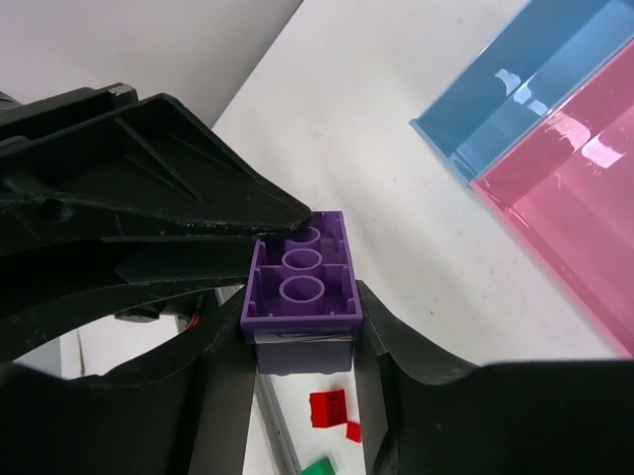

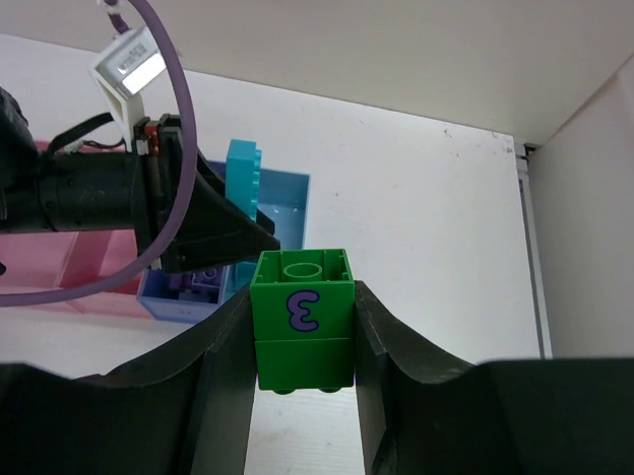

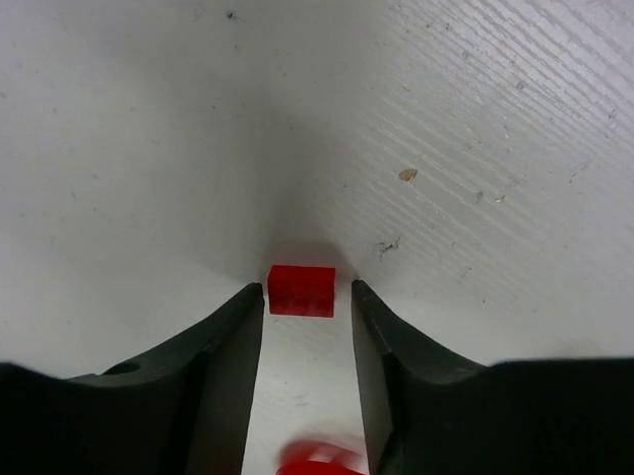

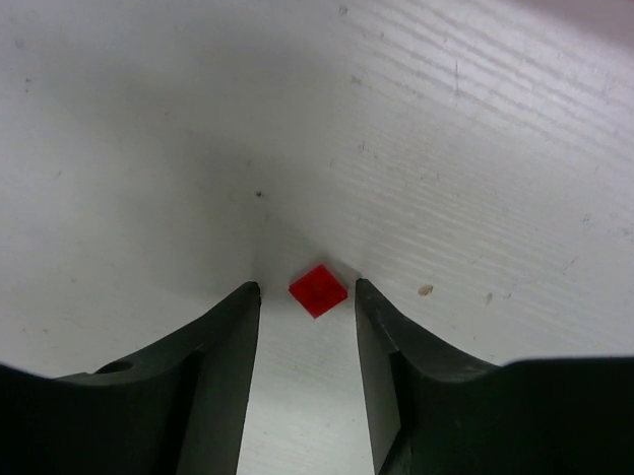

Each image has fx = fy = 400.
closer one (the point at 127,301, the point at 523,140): The point at 523,140.
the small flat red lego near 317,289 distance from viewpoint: 15.1 cm.
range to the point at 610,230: 13.9 cm.
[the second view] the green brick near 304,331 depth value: 12.7 cm.
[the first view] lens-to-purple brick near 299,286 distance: 12.0 cm.
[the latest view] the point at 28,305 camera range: 15.9 cm.
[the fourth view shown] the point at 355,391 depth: 16.9 cm.
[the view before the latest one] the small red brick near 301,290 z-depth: 14.2 cm.
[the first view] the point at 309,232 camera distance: 14.7 cm.
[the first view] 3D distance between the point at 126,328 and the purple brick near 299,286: 73.6 cm.
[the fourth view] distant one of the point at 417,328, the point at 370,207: The point at 370,207.
